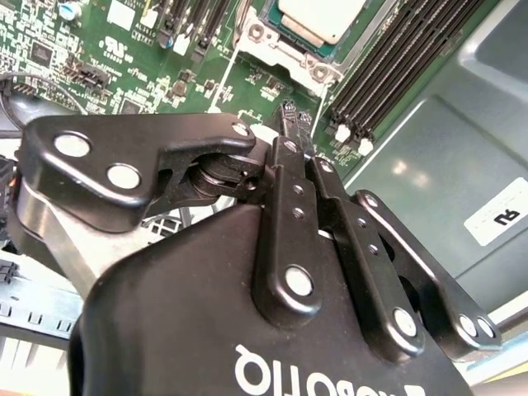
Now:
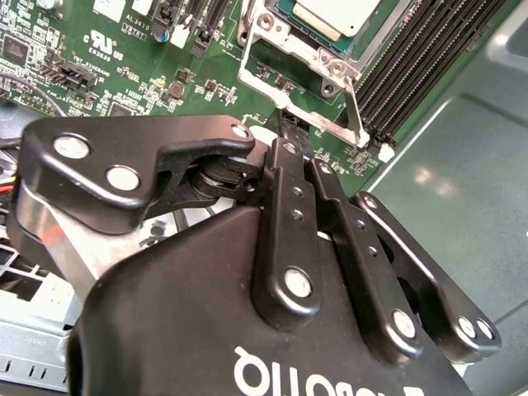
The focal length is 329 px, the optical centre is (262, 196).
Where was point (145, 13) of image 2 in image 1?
[151, 25]
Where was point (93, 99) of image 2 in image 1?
[107, 95]
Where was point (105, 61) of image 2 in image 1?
[117, 63]
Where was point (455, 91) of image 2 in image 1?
[430, 92]
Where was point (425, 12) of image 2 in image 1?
[401, 22]
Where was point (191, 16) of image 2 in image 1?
[192, 25]
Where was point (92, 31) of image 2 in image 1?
[107, 38]
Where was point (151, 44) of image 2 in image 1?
[157, 49]
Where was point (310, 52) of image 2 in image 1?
[297, 57]
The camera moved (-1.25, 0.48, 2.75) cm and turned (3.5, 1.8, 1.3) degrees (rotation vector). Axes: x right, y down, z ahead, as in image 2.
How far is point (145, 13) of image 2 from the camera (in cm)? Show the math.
Match in image 1: (151, 25)
Lens distortion: small
Corrected for the turn = (151, 25) rotated by (-3.5, -1.8, -1.3) degrees = (139, 51)
Shift in y = 51 - 13 = 38 px
Pixels from centre = 51 - 196 = -145 px
Depth = (focal length * move down - pixels from centre * move ahead) / shift = (329 * 0.48 - (-145) * 2.75) / 38 = (157.92 - (-398.75)) / 38 = 556.67 / 38 = 14.6 cm
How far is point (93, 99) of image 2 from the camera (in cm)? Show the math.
Match in image 1: (107, 95)
Lens distortion: small
Corrected for the turn = (107, 95) rotated by (-3.5, -1.8, -1.3) degrees = (95, 119)
Shift in y = 119 - 99 = 20 px
Pixels from centre = 119 - 196 = -77 px
Depth = (focal length * move down - pixels from centre * move ahead) / shift = (329 * 0.48 - (-77) * 2.75) / 20 = (157.92 - (-211.75)) / 20 = 369.67 / 20 = 18.5 cm
